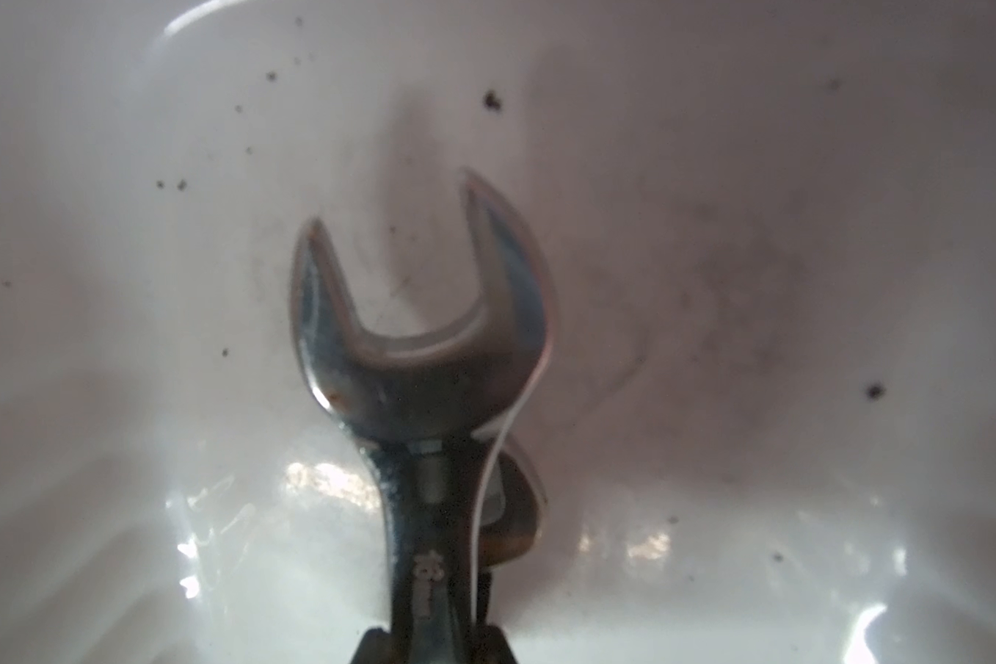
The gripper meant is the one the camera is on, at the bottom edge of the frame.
**Specify the displacement of the fingertips to the large chrome open-end wrench seen at (429, 395), resolved along the gripper's left-right, up-down and forward-back axes. Use meters. Round it.**
0.00 left / 0.05 up / 0.00 forward

